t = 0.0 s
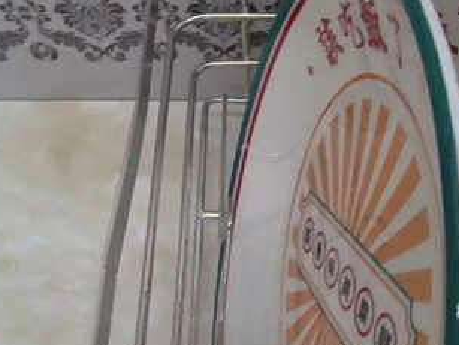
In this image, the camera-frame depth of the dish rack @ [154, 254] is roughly 297 millimetres.
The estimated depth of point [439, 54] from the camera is 97 millimetres.
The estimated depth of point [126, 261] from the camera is 295 millimetres.
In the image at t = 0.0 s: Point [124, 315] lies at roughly 285 millimetres from the camera.
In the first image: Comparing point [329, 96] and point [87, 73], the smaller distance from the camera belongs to point [329, 96].
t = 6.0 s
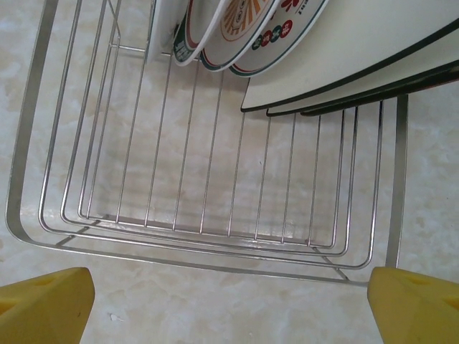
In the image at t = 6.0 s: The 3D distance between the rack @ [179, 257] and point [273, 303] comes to 122 millimetres.
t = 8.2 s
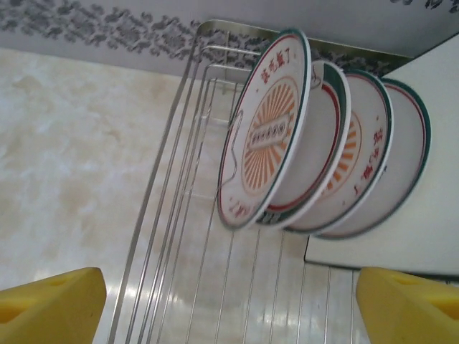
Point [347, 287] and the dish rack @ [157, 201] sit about 266 millimetres from each other.
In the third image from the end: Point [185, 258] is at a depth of 295 millimetres.
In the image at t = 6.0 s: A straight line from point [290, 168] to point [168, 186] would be 146 millimetres long.
